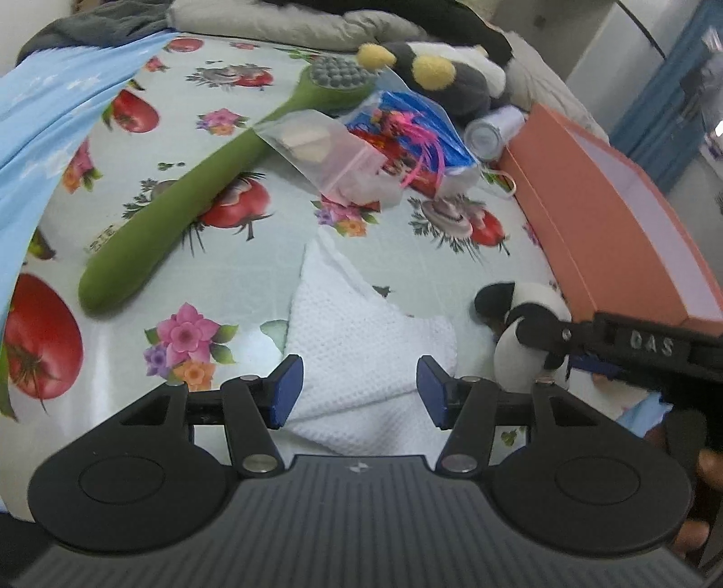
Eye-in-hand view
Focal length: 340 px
Input: In this photo, does pixel (230, 272) lie less than 20 inches from the point the shot was taken from?
Output: yes
Input: In this photo, does pixel (401, 193) lie less than 24 inches from the point the shot was taken from?
Output: yes
Input: In this photo, does pixel (180, 436) lie less than 1.2 inches from the point the shot was taken from?
Output: no
Input: In this photo, does pixel (206, 383) lie less than 5 inches from the point the shot was taken from?
Output: no
